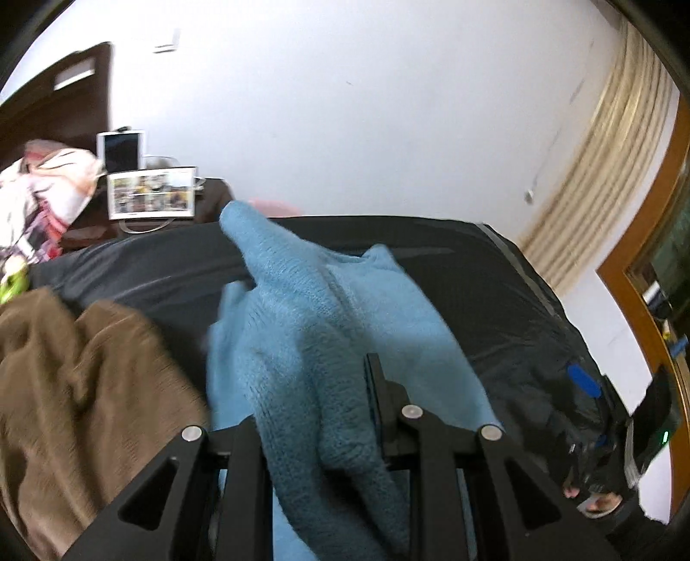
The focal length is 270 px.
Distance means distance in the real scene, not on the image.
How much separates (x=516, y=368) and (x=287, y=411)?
15.33 inches

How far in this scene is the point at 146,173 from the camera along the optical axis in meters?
0.54

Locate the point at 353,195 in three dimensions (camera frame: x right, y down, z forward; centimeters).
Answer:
(5.6, -37.2, 96.5)

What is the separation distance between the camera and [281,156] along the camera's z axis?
82.0 centimetres

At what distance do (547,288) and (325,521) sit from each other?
2.417 feet

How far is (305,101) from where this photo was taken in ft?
2.24

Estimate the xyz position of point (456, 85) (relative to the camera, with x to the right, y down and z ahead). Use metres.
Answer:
(0.403, -0.711, 0.631)

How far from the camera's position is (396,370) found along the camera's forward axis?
0.17 metres

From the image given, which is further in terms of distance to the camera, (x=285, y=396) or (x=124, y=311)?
(x=124, y=311)

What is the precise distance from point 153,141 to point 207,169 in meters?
0.26

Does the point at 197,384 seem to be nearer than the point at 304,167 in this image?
Yes

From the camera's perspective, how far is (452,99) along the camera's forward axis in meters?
0.67

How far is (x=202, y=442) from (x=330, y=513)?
0.145ft

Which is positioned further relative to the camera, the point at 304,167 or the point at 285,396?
the point at 304,167

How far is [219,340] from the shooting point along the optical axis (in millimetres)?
172

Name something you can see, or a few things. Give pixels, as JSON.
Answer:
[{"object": "brown blanket", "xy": [86, 380]}, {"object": "tablet", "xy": [123, 151]}, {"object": "folded sweater", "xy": [328, 311]}]

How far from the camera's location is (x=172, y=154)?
72.6 centimetres

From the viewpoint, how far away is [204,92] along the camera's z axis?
0.59 m
